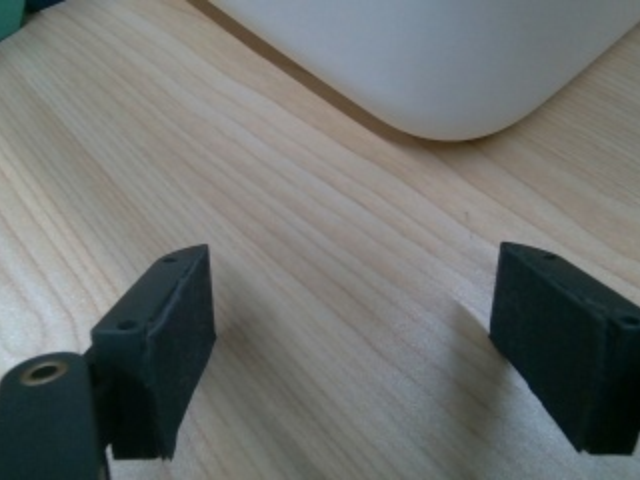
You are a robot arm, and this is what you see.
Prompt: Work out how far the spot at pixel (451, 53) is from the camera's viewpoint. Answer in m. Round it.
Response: I'd say 0.11 m.

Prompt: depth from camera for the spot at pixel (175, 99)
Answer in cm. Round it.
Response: Depth: 15 cm.

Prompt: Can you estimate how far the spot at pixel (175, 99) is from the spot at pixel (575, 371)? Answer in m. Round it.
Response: Best guess: 0.14 m.

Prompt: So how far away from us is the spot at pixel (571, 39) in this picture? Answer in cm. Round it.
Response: Maybe 12 cm.

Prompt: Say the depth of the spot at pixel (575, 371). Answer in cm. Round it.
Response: That's 7 cm.

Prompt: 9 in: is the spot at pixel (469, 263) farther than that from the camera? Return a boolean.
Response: False

